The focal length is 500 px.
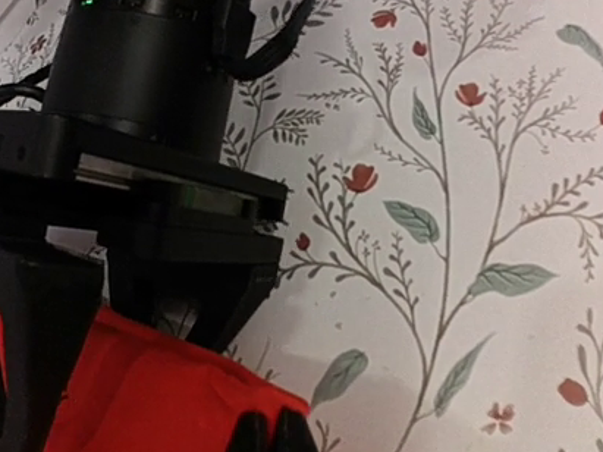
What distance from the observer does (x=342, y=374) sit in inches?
6.46

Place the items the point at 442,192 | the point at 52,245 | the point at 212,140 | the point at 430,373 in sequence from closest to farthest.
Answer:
the point at 52,245 < the point at 212,140 < the point at 430,373 < the point at 442,192

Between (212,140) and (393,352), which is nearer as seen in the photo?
(212,140)

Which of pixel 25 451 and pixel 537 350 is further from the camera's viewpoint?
pixel 537 350

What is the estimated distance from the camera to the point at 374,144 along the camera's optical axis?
192 millimetres

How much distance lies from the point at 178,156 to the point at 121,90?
2.3cm

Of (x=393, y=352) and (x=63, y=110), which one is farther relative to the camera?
(x=393, y=352)

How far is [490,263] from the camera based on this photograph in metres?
0.164

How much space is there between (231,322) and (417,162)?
0.090 m

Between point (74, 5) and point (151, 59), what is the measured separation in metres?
0.034

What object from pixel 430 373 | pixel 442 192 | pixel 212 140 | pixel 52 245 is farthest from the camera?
pixel 442 192

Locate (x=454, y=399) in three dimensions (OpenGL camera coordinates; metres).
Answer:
(0.050, -0.057, -0.151)

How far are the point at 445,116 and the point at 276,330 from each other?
103 mm

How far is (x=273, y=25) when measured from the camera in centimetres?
22.9

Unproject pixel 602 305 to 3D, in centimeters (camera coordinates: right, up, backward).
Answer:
(10.1, -2.9, -14.7)

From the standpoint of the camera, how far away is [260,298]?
0.166 meters

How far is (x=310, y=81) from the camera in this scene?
211 millimetres

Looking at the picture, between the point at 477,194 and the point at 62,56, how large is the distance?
0.144m

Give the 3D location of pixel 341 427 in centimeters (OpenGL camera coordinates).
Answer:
(1.4, -6.7, -15.8)

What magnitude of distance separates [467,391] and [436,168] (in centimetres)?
8.1

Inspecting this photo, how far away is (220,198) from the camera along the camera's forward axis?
13.4cm

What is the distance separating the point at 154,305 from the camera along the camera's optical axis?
179 millimetres

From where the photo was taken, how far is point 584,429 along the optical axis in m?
0.135
